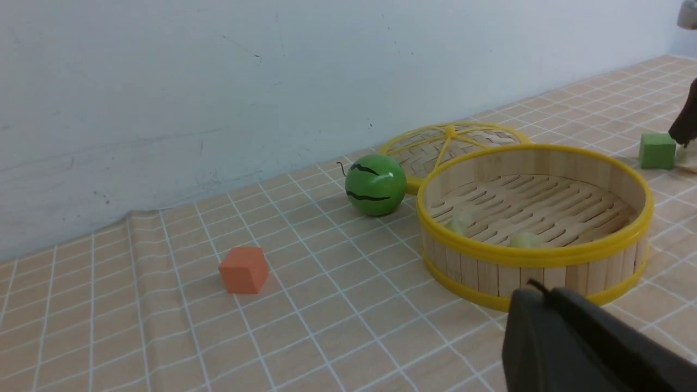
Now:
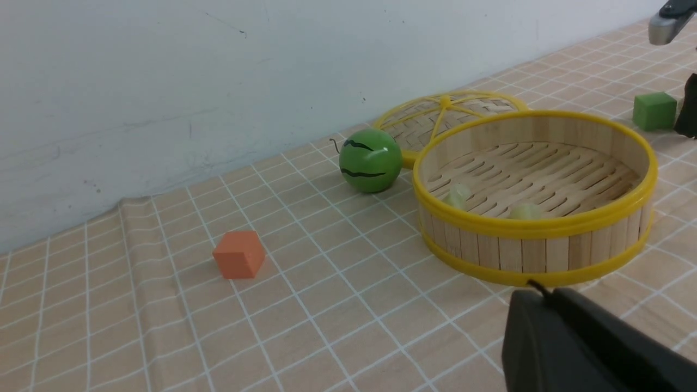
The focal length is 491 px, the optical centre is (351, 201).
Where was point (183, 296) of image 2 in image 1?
[187, 308]
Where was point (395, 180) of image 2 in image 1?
[399, 205]
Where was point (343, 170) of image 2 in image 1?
[348, 192]
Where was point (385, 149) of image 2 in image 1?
[391, 174]
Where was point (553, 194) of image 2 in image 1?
[552, 225]
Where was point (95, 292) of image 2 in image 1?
[100, 300]
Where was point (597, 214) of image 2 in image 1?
[593, 246]
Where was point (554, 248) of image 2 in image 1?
[551, 277]
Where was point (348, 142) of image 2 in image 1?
[355, 166]
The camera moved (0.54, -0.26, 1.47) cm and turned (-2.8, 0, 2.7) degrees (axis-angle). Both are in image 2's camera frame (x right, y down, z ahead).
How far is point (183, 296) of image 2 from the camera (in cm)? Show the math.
Match in image 1: (187, 308)
Lens distortion: small
Without the rotation = (187, 308) rotated by (2.8, 0, -2.7) degrees = (193, 291)
Shift in x = 193 − 183 = 10 px
Pixels from centre = 193 − 351 = -158 px
Depth = (focal length × move right − pixels from centre × move ahead) ÷ shift = (491 × 0.54 − (-158) × 1.47) ÷ 10 = (265.14 − (-232.26)) ÷ 10 = 497.4 ÷ 10 = 49.7 cm
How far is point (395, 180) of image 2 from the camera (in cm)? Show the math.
Match in image 1: (399, 205)
Lens distortion: small
Without the rotation = (399, 205) rotated by (2.8, 0, -2.7) degrees = (399, 179)
Shift in x = 399 − 395 = 4 px, too small to triangulate
Estimated depth ≈ 61.6 cm
